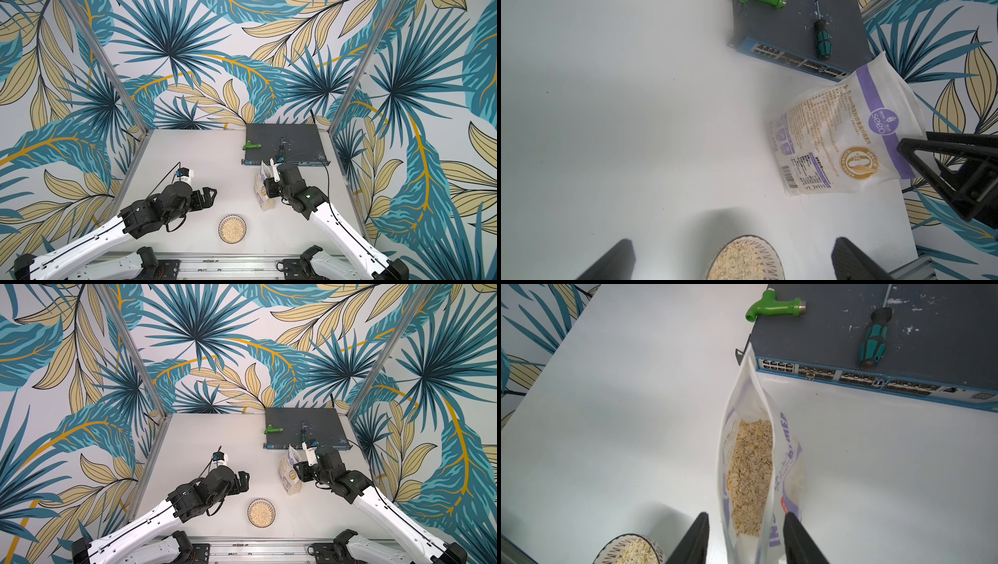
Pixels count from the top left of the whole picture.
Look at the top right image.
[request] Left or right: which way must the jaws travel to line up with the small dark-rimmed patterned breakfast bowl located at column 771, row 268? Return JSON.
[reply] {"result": "right"}
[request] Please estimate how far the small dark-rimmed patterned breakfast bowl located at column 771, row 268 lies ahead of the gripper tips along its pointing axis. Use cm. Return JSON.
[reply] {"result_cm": 10.6}
